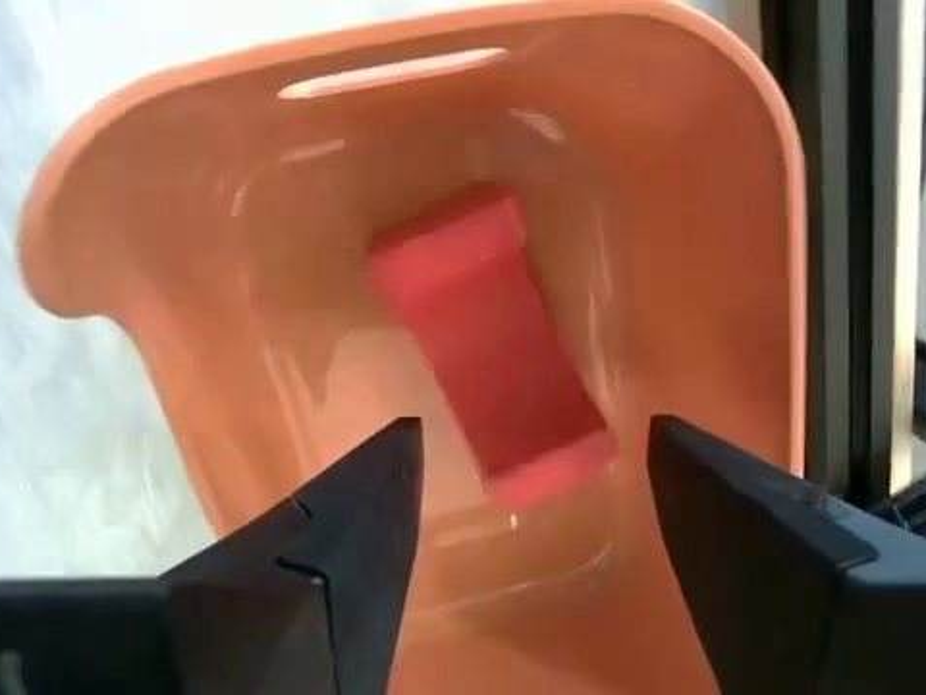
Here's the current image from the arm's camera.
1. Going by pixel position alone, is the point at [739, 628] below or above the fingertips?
In the picture, the point at [739, 628] is below the fingertips.
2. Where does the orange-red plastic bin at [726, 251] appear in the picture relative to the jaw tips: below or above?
In the picture, the orange-red plastic bin at [726, 251] is above the jaw tips.
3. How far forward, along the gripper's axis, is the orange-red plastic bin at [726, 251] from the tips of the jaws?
22 mm.
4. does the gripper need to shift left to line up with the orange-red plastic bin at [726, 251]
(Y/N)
N
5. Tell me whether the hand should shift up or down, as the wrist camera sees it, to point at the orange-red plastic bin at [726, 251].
Up, toward the orange-red plastic bin at [726, 251].
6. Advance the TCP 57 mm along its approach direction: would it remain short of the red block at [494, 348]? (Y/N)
N
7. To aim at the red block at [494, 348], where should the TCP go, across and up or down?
Slide 10 mm to the left and 3 mm up.
